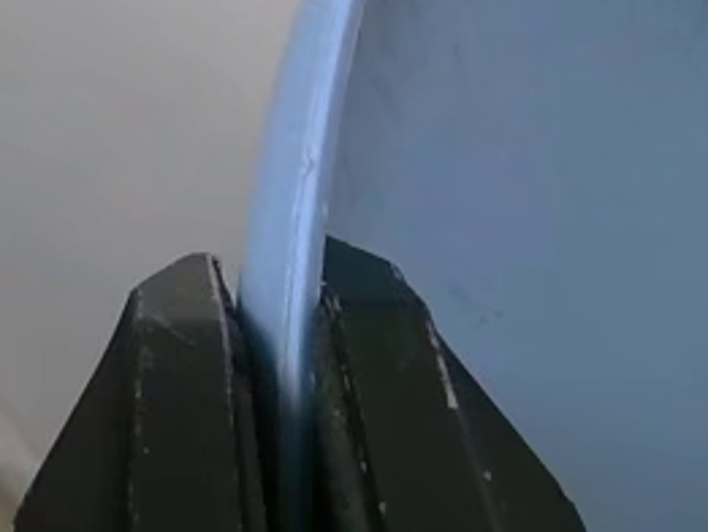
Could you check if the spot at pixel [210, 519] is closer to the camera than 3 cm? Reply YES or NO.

NO

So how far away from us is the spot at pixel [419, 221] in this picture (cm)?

The camera is 12.8 cm from the spot at pixel [419, 221].

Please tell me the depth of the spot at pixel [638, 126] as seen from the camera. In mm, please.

Its depth is about 167 mm.

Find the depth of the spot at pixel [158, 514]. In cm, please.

Close to 6.3 cm.

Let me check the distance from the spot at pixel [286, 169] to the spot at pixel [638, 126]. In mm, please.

Somewhere around 97 mm.

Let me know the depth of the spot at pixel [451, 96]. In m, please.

That's 0.136 m.

